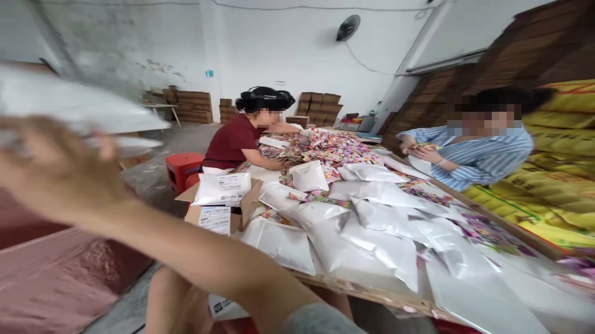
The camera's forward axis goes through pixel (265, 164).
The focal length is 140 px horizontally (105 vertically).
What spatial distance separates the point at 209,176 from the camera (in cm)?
50.9

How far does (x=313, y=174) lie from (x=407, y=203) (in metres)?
0.366

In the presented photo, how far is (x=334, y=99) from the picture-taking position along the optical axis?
4067mm

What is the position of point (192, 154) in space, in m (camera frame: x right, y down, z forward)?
(-0.658, -0.117, 1.299)

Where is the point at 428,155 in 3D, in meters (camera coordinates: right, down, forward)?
(0.940, -0.069, 0.832)

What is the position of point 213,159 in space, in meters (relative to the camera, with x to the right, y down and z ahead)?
(-0.325, -0.039, 0.902)

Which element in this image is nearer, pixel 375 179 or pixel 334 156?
pixel 375 179

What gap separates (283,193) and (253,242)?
0.283 metres

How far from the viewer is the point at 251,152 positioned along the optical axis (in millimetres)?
787

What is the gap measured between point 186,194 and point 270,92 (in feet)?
2.388

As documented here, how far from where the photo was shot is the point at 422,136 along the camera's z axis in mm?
1068

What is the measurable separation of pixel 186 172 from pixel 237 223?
1018 mm

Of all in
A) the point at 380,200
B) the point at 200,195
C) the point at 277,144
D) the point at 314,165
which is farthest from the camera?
the point at 277,144

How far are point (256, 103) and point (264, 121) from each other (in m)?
0.137

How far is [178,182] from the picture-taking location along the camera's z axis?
4.212 feet

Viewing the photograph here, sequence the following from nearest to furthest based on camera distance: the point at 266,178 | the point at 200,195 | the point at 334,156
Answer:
the point at 200,195 → the point at 266,178 → the point at 334,156

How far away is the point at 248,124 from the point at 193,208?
1.851 ft

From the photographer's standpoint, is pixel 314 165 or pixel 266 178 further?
pixel 266 178

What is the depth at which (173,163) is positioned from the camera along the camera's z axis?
1.267m

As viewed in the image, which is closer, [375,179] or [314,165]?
[375,179]

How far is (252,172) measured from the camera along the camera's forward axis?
0.867 meters

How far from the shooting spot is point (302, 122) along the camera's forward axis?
206.6 centimetres

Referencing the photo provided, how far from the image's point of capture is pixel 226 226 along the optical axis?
32.7 centimetres
